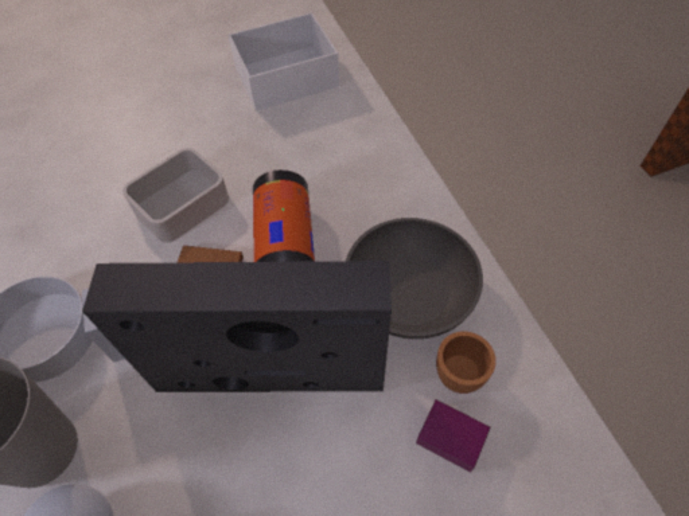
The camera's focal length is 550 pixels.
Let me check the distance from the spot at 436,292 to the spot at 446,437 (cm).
15.2 cm.
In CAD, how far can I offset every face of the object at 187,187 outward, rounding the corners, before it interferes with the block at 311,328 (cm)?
13.2 cm.
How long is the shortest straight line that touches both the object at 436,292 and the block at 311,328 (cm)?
0.5 cm.
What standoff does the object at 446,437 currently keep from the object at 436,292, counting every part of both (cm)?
5.5 cm.
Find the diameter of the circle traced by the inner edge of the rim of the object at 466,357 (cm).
4.2 cm.
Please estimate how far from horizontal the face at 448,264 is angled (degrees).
40 degrees.
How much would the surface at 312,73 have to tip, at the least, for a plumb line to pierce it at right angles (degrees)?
90 degrees.
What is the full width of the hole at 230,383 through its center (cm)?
3.3 cm.
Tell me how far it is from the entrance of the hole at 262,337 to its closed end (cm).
1.6 cm.
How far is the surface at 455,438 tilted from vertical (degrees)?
90 degrees.
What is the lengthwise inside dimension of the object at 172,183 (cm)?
8.7 cm.
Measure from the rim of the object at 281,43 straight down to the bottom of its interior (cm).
5.0 cm.
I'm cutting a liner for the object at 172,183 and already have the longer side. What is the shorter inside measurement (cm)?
6.7 cm.
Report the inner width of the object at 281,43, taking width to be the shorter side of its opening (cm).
9.0 cm.
